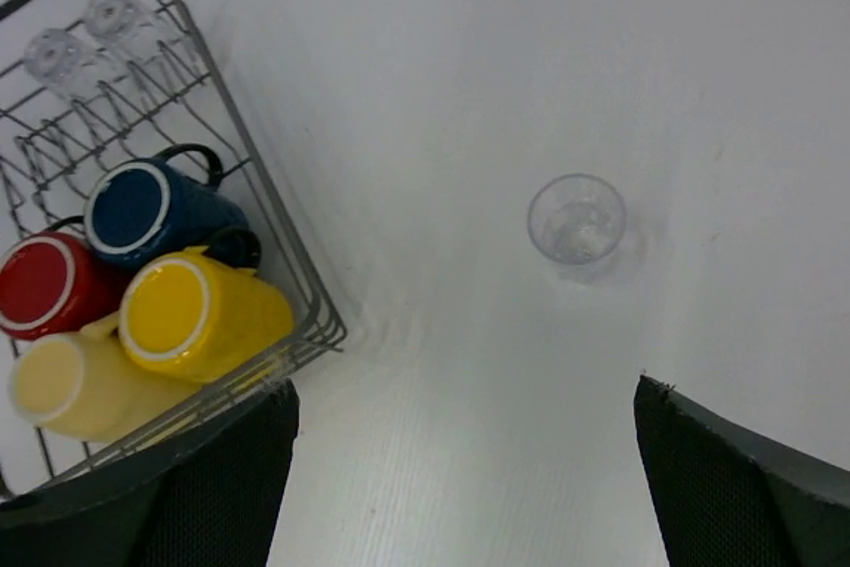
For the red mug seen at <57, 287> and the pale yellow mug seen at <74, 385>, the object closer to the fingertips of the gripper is the pale yellow mug.
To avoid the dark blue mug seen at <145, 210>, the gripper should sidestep right.
